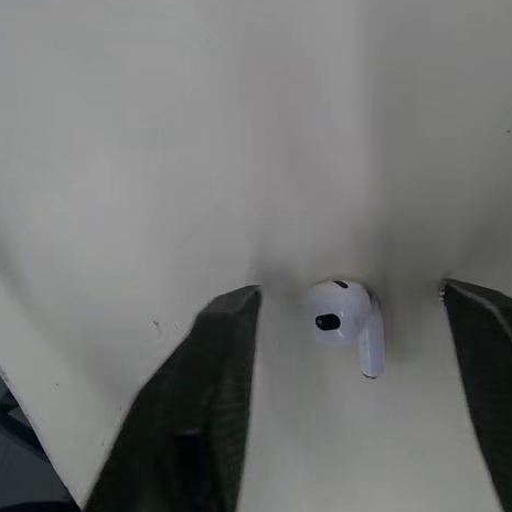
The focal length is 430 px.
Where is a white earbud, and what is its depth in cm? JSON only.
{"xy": [343, 312], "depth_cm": 9.9}
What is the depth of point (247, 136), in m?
0.090
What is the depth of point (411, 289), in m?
0.100
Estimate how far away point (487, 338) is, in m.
0.076
